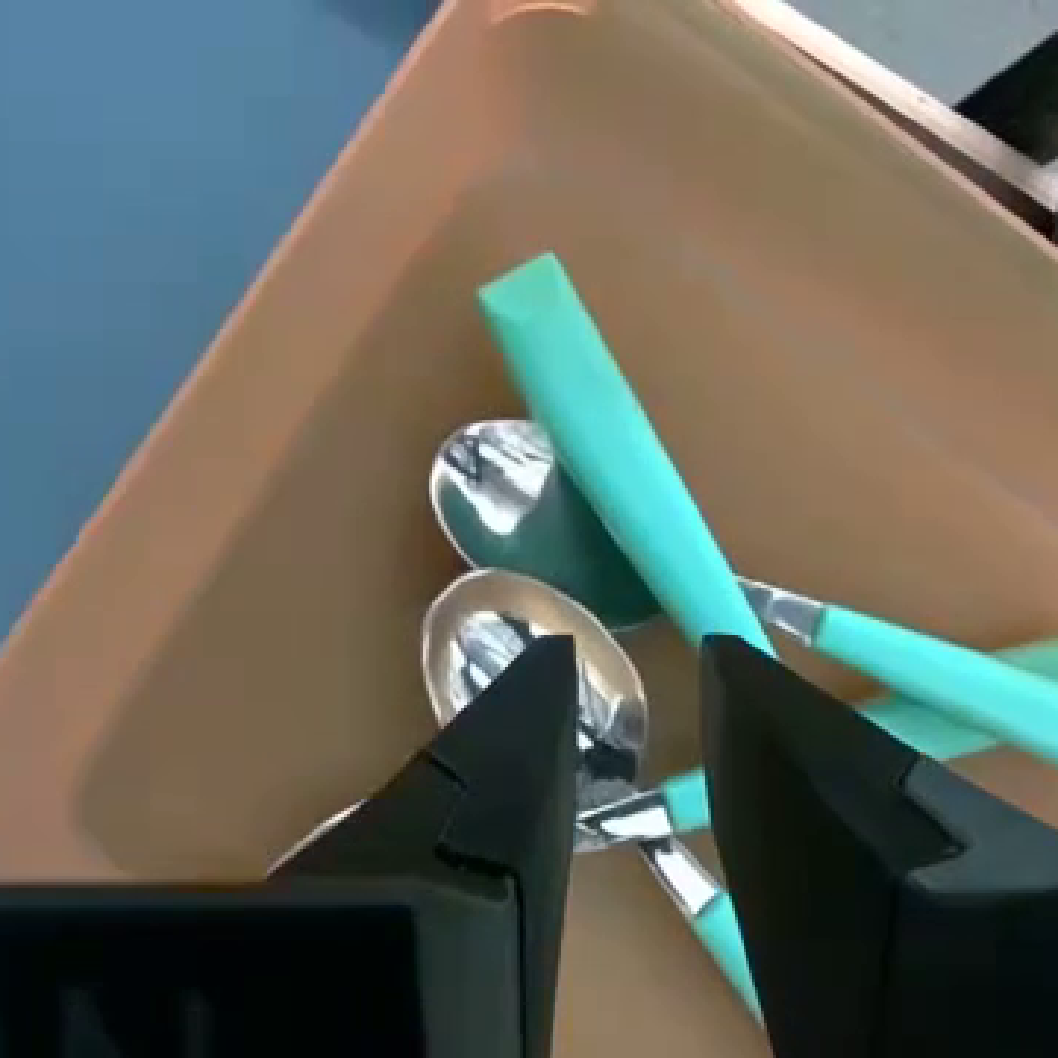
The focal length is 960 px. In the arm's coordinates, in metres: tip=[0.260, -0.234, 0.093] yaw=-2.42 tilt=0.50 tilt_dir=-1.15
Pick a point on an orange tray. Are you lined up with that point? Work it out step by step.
Orange tray: at (224, 592)
Spot straight below the gripper: (546, 669)
Offset right in the image ≈ -0.065 m
Offset up in the image ≈ 0.016 m
Image right, in the arm's axes = (cos(yaw), sin(yaw)) = (cos(-2.42), sin(-2.42)) = (-0.751, -0.661)
Image up, in the arm's axes = (-sin(yaw), cos(yaw)) = (0.661, -0.751)
Move = offset right * image right + offset up * image up = -0.065 * (-0.751, -0.661) + 0.016 * (0.661, -0.751) = (0.059, 0.031) m
Target = tip + move = (0.260, -0.234) + (0.059, 0.031) = (0.319, -0.203) m
Distance to move = sqrt(0.059^2 + 0.031^2) = 0.067 m
Lined up (within 0.02 m)? 0.067 >= 0.02, so no
